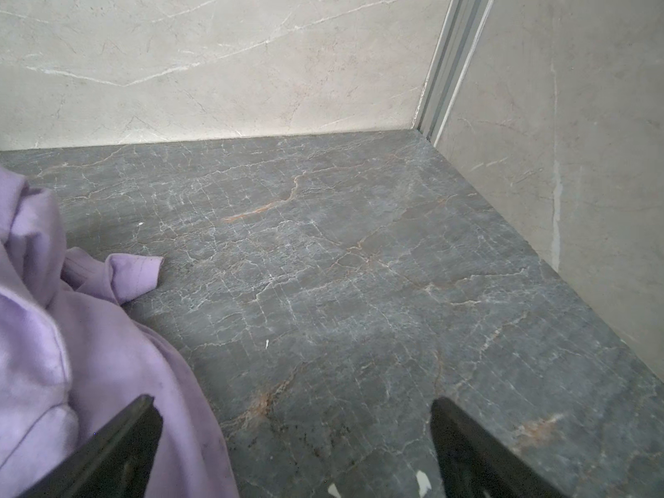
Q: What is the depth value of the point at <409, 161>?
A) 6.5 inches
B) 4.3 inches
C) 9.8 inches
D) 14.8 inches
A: D)
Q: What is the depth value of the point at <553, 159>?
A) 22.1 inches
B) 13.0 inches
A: B)
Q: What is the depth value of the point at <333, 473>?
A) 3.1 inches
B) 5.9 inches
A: B)
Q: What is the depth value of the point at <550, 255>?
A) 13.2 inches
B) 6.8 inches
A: A)
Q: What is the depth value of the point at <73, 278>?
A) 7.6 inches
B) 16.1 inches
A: A)
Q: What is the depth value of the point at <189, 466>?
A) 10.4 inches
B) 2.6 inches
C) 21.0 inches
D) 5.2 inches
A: D)
